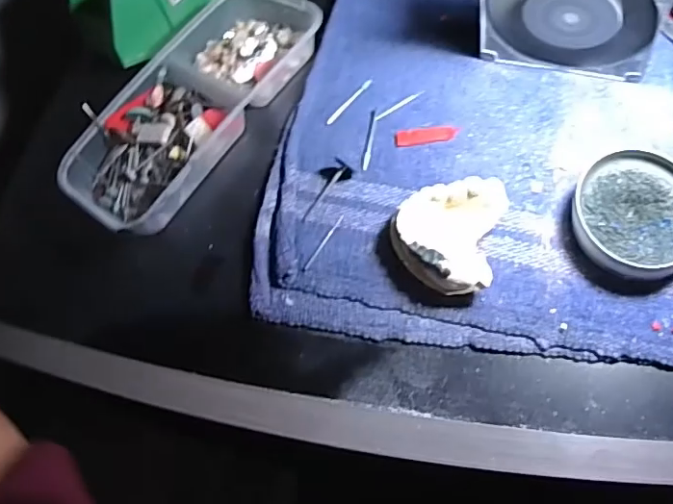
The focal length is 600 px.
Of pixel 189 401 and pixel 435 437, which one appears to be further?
pixel 189 401

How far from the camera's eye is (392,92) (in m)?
0.412

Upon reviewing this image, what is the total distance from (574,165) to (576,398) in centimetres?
15.2

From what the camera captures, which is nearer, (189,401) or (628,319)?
(628,319)

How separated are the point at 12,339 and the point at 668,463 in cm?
44.7

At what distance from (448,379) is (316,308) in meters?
0.088

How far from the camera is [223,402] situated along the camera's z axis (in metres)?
0.342

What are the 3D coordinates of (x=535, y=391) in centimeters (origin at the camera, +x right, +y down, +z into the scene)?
(10.9, 7.8, 30.9)

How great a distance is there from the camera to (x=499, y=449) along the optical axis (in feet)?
0.978

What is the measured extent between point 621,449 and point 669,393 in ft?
0.143

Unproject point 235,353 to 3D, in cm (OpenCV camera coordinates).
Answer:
(-6.2, 6.1, 35.6)

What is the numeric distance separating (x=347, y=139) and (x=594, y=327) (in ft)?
0.668

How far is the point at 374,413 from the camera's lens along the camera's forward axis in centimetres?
32.3

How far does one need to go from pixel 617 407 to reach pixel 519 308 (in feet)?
0.266

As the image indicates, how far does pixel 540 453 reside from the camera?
294 millimetres

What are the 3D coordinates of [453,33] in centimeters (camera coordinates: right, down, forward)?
(8.5, -16.7, 42.4)

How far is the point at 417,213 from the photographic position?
34.7 cm

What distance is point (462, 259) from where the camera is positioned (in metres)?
0.328

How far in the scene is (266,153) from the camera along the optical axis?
413mm

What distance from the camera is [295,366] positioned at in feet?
1.131
